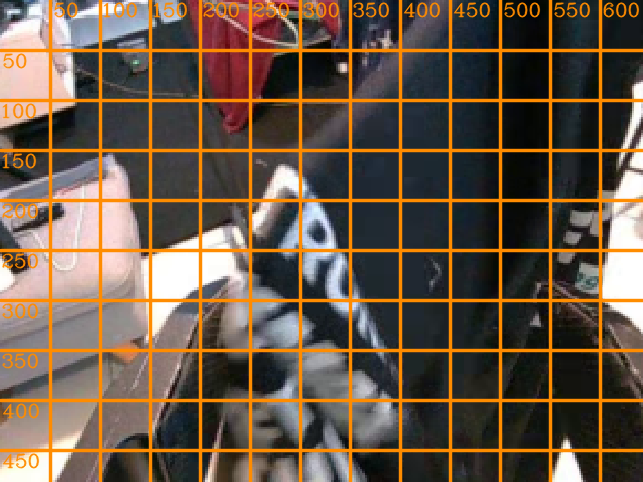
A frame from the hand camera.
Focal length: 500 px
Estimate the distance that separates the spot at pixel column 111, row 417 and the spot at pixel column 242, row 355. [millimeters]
24 mm
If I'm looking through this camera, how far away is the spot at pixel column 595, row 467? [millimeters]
82 mm
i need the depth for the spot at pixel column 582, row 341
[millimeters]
89 mm
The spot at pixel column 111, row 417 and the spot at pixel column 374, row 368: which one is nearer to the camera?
the spot at pixel column 111, row 417
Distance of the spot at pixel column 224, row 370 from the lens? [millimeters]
87 mm
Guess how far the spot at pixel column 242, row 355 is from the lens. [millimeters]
88 mm
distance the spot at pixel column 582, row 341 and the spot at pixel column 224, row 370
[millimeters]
64 mm
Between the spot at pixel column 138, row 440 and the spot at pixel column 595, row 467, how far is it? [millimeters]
72 mm
